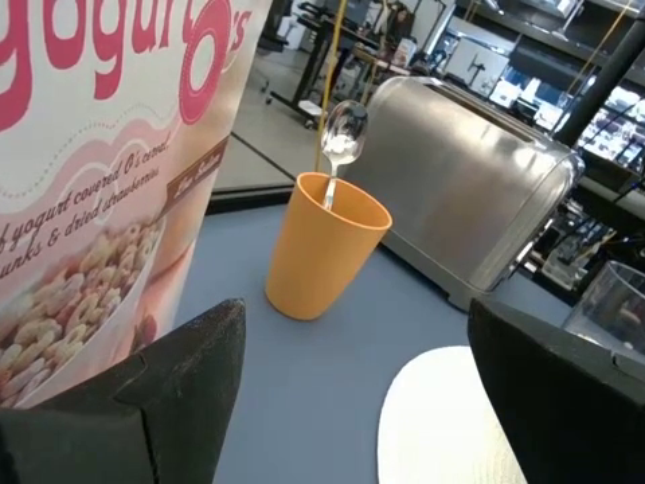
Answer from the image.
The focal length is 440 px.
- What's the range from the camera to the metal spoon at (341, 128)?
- It's 358 millimetres away.
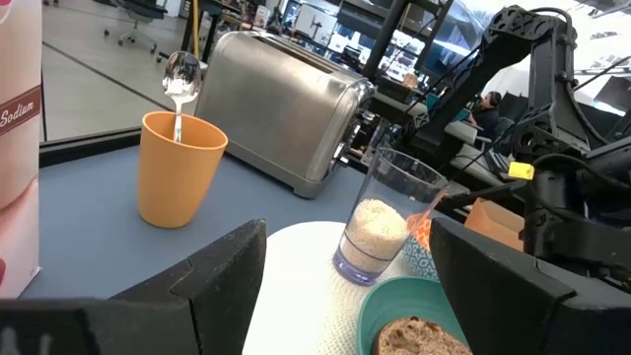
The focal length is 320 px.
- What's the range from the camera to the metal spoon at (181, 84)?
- It's 333 millimetres away.
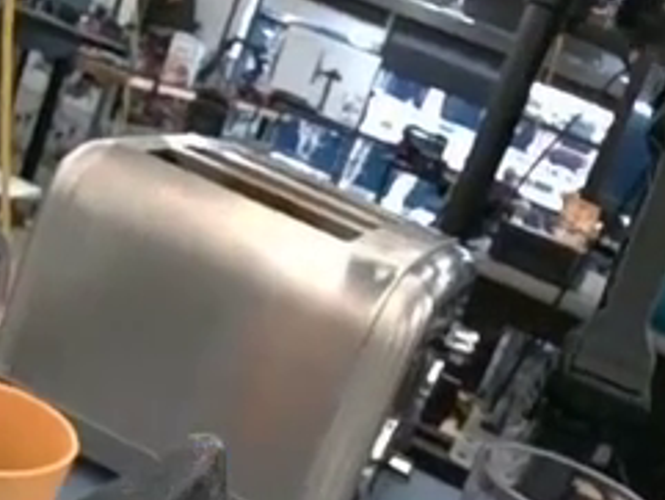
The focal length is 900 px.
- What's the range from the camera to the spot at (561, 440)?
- It's 748 millimetres away.
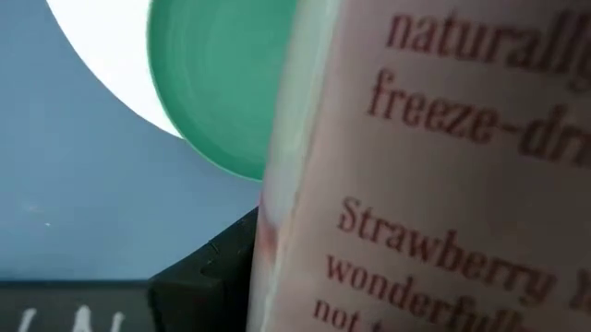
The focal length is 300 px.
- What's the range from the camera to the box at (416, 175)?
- It's 46 millimetres away.
